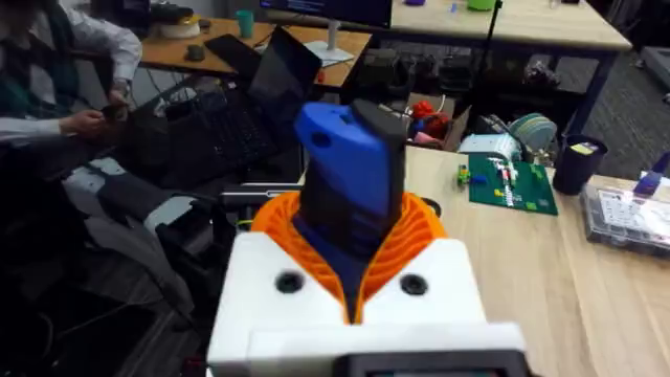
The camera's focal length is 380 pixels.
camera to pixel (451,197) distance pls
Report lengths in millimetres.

I'd estimate 765 millimetres.

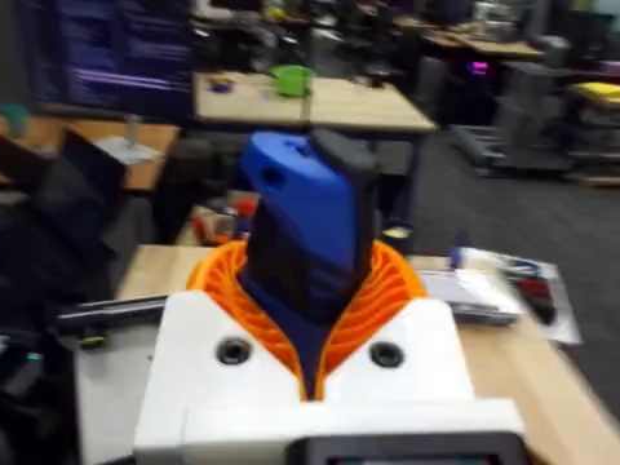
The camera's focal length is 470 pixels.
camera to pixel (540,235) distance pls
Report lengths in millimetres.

I'd estimate 3193 millimetres.

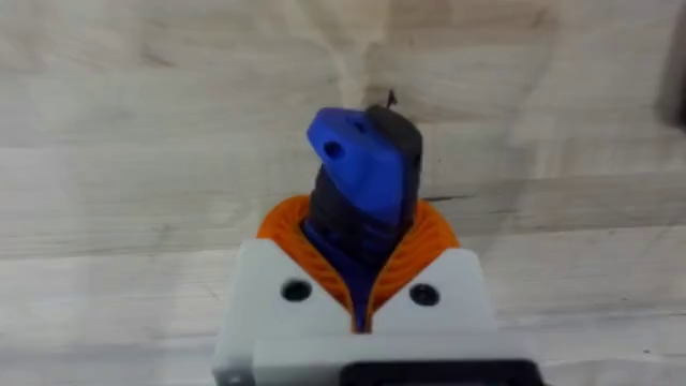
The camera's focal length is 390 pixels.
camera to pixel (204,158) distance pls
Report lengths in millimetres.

I'd estimate 299 millimetres.

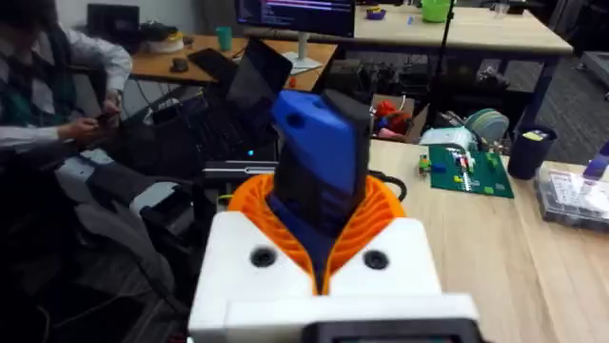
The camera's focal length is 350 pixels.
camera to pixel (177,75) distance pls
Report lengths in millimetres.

I'd estimate 1592 millimetres.

